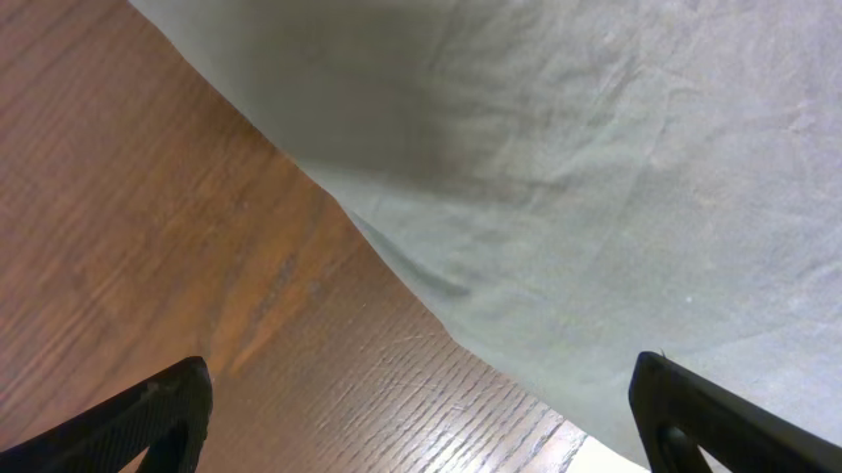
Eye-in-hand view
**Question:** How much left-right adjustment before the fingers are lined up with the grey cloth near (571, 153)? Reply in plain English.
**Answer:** 0.066 m right or so.

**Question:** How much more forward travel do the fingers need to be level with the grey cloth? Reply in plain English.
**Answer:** The grey cloth is 0.112 m ahead.

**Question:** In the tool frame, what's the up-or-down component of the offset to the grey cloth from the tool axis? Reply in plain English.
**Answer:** Looks like 0.027 m up.

